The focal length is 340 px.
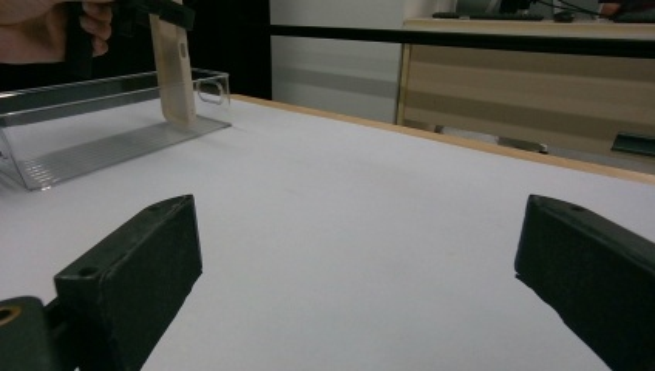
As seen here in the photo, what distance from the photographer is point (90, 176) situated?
13.73 inches

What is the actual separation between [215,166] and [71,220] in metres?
0.139

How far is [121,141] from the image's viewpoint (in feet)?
1.228

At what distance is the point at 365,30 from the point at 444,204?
1.063 m

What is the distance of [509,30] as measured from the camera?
123.1cm

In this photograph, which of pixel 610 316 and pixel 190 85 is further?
pixel 190 85

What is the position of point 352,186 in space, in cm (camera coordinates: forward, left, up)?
(33.0, -2.6, -0.1)

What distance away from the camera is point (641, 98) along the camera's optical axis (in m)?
1.098

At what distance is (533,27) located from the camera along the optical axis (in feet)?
3.907

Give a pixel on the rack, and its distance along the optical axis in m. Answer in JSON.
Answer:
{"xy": [99, 147], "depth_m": 0.357}

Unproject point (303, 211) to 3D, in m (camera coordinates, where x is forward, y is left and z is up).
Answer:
(0.289, 0.020, -0.022)

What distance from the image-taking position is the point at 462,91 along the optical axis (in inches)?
55.56

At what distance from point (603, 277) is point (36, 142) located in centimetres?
40.7

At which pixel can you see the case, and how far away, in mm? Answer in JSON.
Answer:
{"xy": [175, 70], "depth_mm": 429}

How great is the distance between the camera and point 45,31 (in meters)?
0.342

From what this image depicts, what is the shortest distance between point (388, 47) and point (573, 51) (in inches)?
29.44

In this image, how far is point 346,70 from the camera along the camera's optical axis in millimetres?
1628

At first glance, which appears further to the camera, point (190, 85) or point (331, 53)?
point (331, 53)

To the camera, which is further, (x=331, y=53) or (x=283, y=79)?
(x=283, y=79)
